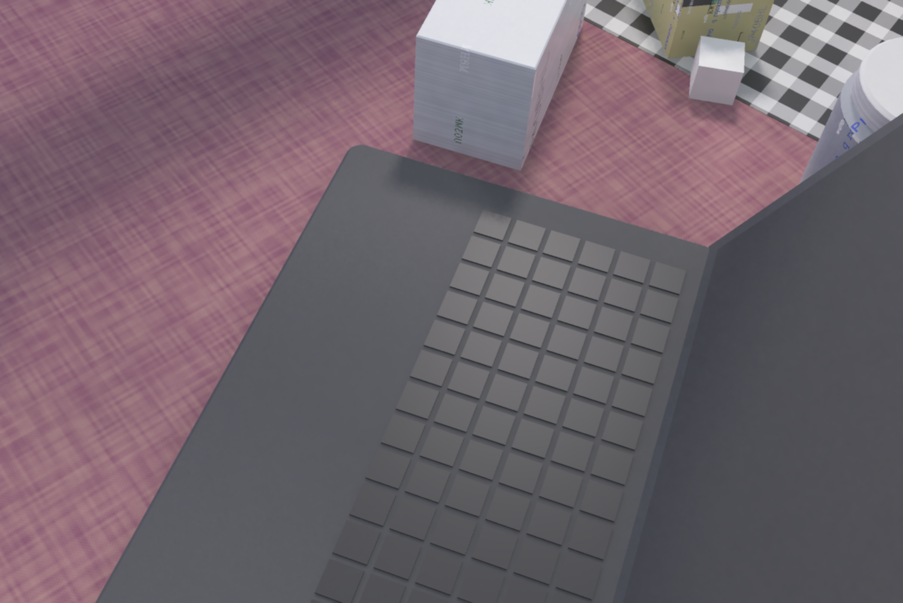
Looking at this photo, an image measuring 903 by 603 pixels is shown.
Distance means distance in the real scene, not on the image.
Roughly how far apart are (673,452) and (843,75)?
314mm

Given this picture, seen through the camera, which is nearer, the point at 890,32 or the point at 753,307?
the point at 753,307

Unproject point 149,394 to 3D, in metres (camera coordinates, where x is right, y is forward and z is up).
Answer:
(-0.145, 0.536, -0.044)

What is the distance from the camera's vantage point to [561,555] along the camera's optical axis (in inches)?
19.13

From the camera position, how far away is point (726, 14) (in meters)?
0.667

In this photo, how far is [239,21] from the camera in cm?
69.0

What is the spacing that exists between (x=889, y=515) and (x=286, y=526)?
25.2 centimetres

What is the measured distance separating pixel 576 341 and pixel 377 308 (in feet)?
0.328

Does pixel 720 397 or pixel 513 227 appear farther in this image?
pixel 513 227

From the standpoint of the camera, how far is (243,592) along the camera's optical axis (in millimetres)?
469

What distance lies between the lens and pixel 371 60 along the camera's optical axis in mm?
676

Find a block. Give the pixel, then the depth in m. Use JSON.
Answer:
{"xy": [717, 70], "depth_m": 0.649}

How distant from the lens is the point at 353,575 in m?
0.475

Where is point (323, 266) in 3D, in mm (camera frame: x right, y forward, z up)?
(-65, 570, 18)

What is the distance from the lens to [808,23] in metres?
0.715

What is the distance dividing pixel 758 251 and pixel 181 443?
288mm

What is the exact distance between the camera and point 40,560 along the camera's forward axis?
48.6cm

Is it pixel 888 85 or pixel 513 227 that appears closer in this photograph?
pixel 888 85
